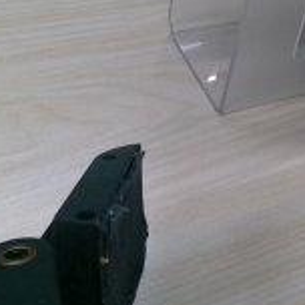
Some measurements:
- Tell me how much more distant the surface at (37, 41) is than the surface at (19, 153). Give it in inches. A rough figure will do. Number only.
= 2
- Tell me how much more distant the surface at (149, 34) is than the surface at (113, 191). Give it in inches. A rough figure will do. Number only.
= 6
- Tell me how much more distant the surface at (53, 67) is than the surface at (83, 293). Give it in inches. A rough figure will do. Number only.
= 5
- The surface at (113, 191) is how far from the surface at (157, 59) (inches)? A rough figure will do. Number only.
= 6
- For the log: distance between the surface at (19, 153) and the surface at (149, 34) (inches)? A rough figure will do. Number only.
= 4
